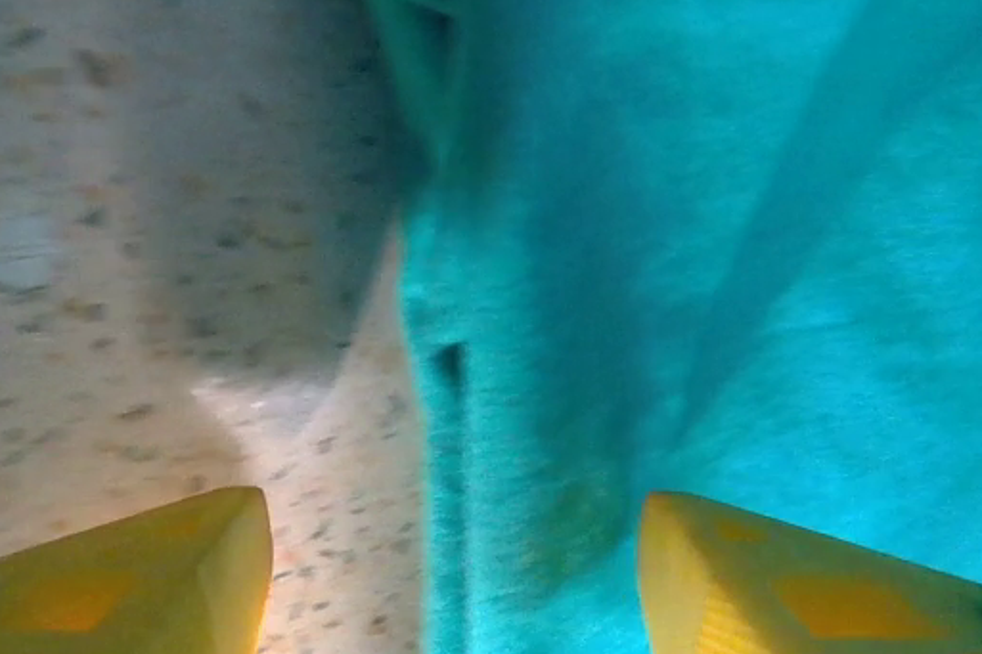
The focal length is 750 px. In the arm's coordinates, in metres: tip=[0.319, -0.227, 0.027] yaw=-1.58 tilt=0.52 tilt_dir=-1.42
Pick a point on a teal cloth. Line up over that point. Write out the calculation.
Teal cloth: at (720, 62)
Going straight down, the gripper lands at: (452, 530)
Offset right in the image ≈ 0.029 m
Offset up in the image ≈ 0.056 m
Image right, in the arm's axes = (cos(yaw), sin(yaw)) = (cos(-1.58), sin(-1.58)) = (-0.009, -1.000)
Image up, in the arm's axes = (-sin(yaw), cos(yaw)) = (1.000, -0.009)
Move = offset right × image right + offset up × image up = 0.029 × (-0.009, -1.000) + 0.056 × (1.000, -0.009) = (0.056, -0.030) m
Target = tip + move = (0.319, -0.227) + (0.056, -0.030) = (0.375, -0.257) m
Length of the move = √(0.056² + (-0.030)²) = 0.064 m
Lined up already (within 0.02 m)? 0.064 ≥ 0.02, so no
